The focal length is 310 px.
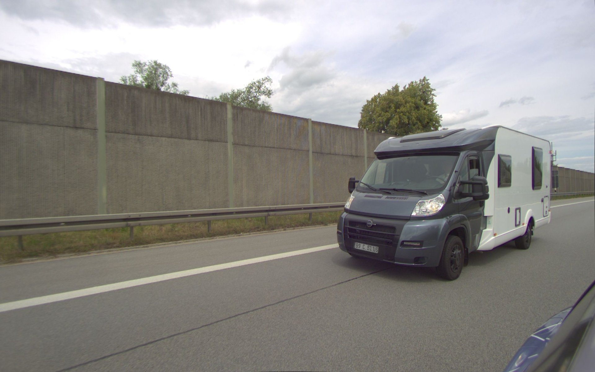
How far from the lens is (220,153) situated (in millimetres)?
10862

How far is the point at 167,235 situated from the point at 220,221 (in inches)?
93.8

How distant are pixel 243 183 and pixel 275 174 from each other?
1551 millimetres

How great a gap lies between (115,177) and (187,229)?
251 cm

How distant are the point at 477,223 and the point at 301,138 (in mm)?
8824

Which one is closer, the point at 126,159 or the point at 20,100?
the point at 20,100

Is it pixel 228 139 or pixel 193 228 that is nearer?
pixel 193 228

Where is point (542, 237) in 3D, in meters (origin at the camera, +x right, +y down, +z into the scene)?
(6.86, 1.46, 8.47)

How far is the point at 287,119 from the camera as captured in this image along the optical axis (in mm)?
12897

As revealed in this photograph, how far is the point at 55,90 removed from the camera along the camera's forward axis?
26.0 ft

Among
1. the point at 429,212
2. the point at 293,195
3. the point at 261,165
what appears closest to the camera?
the point at 429,212

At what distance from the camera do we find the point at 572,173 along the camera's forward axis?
48009mm

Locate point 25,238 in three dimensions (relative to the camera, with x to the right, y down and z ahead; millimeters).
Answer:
(-5941, 1192, 6831)

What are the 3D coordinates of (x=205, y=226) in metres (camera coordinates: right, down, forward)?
(-2.57, 1.25, 9.03)

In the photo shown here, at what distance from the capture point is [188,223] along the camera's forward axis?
376 inches

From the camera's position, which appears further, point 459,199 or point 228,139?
point 228,139

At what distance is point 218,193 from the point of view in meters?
10.8

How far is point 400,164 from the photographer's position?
7.10m

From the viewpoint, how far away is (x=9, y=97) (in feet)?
24.1

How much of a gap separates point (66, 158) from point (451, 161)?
9.25 metres

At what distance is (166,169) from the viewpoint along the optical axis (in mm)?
9656

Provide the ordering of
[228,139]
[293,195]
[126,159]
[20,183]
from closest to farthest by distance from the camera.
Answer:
[20,183]
[126,159]
[228,139]
[293,195]

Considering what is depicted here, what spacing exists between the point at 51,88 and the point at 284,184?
7881mm
